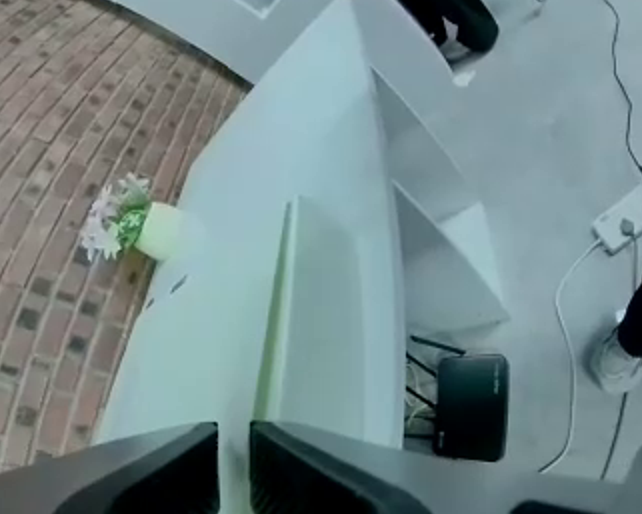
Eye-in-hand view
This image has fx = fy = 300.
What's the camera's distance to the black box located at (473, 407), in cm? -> 68.0cm
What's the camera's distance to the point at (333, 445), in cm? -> 8.5cm
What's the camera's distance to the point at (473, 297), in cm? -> 68.7cm
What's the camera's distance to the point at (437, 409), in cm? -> 73.7cm
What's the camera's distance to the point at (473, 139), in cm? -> 98.9cm
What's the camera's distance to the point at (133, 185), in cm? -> 55.2cm
